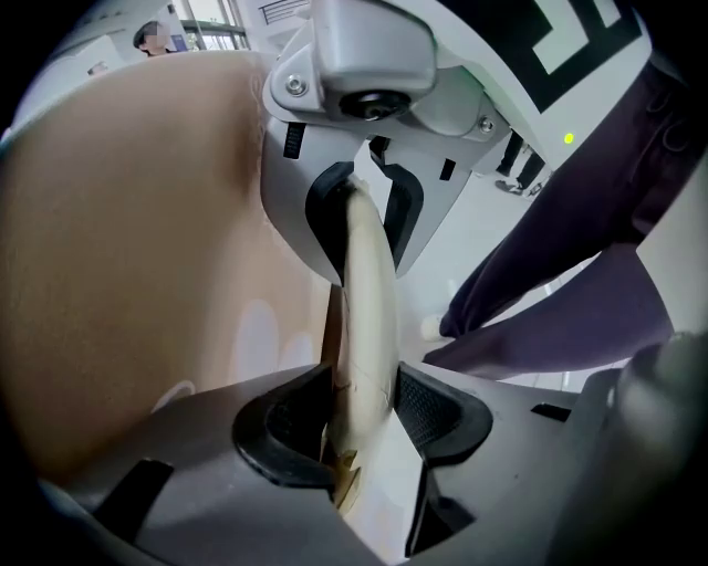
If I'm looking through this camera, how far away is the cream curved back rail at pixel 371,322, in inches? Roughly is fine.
3 in
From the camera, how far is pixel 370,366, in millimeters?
71 mm
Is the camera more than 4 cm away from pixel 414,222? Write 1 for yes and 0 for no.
1
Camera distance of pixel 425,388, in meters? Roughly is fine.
0.06 m
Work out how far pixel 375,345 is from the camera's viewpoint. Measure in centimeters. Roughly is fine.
7 cm
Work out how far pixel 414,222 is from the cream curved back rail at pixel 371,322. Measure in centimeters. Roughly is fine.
6 cm
